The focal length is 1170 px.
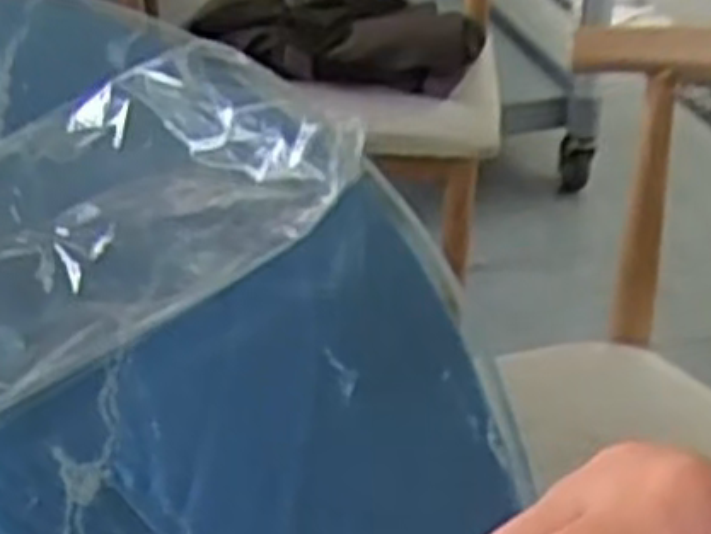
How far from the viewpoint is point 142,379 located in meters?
0.474

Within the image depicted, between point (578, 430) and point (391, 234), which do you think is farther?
point (578, 430)

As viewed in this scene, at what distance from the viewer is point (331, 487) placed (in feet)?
1.400

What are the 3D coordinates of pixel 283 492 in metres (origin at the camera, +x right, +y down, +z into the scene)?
(-0.026, 0.082, 0.426)

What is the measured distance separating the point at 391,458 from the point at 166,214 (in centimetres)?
18.8

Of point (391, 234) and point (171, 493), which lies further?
point (391, 234)

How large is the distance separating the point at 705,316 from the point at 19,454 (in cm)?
137.0

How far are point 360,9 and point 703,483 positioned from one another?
4.152 ft

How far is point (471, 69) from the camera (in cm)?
142.6

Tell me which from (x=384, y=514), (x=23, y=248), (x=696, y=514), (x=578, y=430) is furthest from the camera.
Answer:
(x=578, y=430)

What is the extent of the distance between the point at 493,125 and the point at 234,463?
1.003m

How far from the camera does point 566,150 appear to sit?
2043 millimetres

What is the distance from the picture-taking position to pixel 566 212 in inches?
80.72

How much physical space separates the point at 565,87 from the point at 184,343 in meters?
1.610

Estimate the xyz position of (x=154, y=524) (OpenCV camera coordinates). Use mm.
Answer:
(-71, 91, 407)

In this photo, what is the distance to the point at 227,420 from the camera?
454 mm

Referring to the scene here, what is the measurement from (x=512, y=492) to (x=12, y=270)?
0.833ft

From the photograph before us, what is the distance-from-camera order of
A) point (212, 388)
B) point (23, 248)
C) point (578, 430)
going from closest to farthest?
point (212, 388) < point (23, 248) < point (578, 430)

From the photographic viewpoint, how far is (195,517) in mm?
408

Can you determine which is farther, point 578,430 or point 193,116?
point 578,430

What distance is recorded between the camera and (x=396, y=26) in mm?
1430

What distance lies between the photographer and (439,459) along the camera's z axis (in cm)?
44.0

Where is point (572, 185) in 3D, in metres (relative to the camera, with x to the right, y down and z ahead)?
(0.373, -0.141, 2.082)
